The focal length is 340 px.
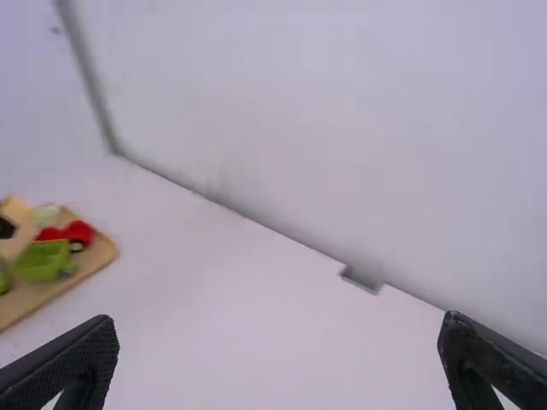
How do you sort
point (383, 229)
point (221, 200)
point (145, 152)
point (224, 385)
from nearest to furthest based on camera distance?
point (224, 385)
point (383, 229)
point (221, 200)
point (145, 152)

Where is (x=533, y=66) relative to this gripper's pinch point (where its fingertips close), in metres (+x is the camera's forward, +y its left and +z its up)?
(0.205, -0.233, 0.164)

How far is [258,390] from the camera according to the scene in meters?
0.393

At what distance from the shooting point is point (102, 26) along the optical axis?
68.8cm

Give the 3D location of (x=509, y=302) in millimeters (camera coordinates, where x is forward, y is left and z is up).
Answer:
(426, -302, -121)

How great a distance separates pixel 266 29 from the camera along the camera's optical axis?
453 millimetres

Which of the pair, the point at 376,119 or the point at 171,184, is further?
the point at 171,184

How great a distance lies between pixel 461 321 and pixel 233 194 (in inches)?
24.66

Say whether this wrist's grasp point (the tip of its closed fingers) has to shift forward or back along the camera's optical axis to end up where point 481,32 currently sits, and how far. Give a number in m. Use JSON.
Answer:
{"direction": "forward", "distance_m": 0.216}

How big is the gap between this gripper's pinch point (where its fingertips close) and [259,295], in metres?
0.425

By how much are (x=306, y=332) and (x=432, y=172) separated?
0.264m

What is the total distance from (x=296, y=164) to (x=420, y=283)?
0.264m

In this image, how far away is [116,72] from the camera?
0.738 m

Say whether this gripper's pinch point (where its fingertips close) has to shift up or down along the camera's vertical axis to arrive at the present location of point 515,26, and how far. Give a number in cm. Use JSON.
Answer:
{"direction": "up", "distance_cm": 19.7}

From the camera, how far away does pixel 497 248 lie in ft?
1.320

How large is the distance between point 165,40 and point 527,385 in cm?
66.9

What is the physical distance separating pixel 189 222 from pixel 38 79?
47.3 cm

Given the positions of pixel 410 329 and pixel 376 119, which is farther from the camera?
pixel 410 329

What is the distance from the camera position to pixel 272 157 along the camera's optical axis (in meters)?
0.570

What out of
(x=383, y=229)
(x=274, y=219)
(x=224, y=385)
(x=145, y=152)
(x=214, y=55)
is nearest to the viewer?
(x=224, y=385)

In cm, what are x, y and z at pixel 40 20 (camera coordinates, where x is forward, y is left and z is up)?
(69.4, 48.9, 39.5)

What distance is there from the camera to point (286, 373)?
16.07 inches

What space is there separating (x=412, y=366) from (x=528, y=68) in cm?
34.5

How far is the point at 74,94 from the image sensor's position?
0.794 metres

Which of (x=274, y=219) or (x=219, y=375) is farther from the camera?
(x=274, y=219)

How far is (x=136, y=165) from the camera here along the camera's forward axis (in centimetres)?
85.3

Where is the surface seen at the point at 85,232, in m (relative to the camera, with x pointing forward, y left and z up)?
(0.598, 0.340, -0.043)
